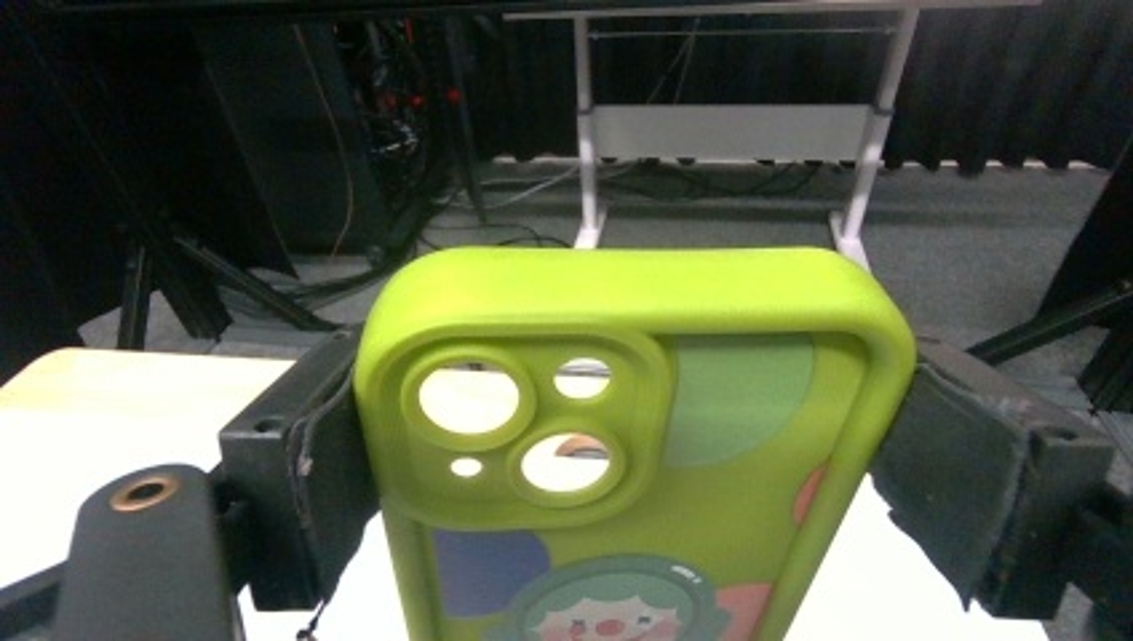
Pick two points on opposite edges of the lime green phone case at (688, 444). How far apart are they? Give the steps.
Real size ≈ 7.0 cm
Edges: (367, 444), (877, 444)
Apparent size = 877 − 367 = 510 px
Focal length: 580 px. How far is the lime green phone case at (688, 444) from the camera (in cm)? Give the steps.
Depth = focal length × real size / apparent size = 580 × 7.0 / 510 = 8.0 cm
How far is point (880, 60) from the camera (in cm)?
170.7
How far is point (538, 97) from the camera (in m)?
2.069
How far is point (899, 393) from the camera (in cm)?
7.7
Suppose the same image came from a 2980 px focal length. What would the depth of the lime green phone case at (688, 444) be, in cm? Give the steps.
Depth = focal length × real size / apparent size = 2980 × 7.0 / 510 = 40.9 cm
